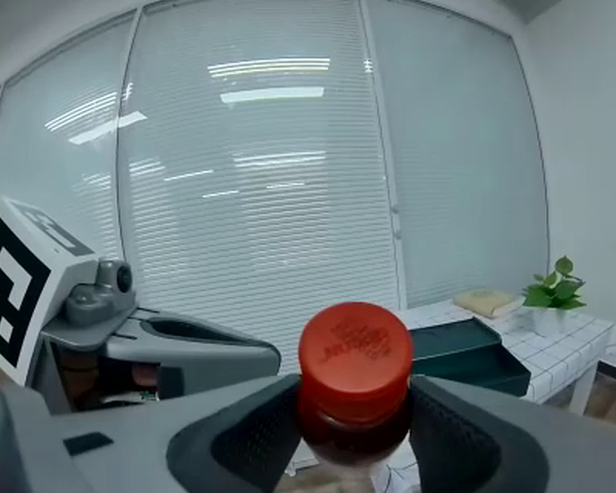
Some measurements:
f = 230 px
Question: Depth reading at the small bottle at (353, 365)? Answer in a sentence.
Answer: I'd say 6.8 centimetres.

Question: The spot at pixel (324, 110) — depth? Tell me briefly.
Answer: Estimated at 90.1 centimetres.

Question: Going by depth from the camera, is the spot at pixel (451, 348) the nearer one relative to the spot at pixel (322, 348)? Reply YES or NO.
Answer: NO

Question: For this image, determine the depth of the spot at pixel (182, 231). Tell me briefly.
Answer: 88.6 centimetres.

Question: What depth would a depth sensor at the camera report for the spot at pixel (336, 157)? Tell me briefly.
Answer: 91.0 centimetres.

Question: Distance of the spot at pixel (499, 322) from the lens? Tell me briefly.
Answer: About 58.1 centimetres.

